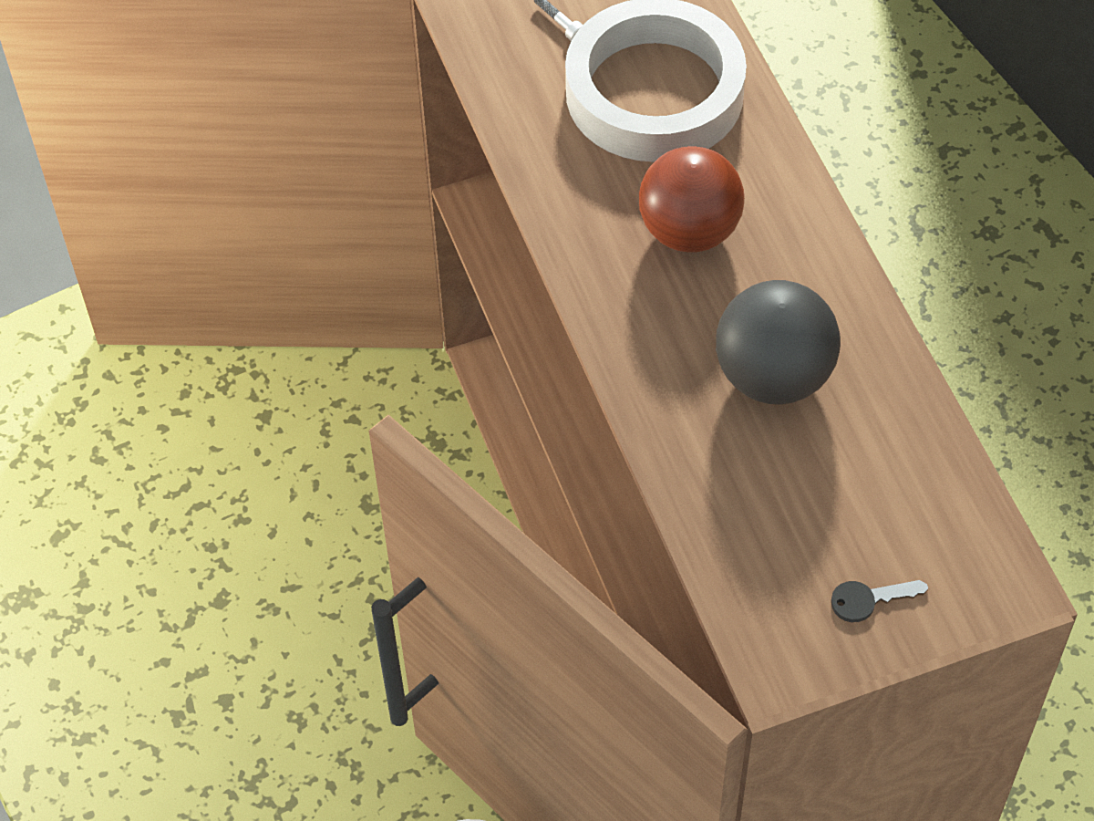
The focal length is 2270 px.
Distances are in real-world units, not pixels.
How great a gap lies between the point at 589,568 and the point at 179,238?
14.21 inches

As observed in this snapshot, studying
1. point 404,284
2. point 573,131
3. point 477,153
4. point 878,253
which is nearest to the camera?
point 573,131

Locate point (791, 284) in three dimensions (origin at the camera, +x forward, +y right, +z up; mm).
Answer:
(1154, 124, 64)

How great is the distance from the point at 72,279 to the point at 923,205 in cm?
117.8

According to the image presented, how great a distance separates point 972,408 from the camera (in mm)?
1626

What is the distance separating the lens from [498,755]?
137.5cm

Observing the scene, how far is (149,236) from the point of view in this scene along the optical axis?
5.101 feet

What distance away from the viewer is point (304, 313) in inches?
64.03

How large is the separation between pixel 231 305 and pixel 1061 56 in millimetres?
647

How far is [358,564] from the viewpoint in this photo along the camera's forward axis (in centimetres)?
156.5

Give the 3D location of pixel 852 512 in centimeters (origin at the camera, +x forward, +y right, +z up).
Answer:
(114.6, 15.4, -5.1)

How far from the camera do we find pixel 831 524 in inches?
44.96

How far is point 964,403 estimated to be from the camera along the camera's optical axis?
5.344ft

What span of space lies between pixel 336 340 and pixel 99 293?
6.81 inches

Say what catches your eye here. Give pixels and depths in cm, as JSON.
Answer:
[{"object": "key", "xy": [867, 597], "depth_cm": 111.5}]

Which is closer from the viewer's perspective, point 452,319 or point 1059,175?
point 452,319

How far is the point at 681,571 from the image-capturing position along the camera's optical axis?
3.704 feet
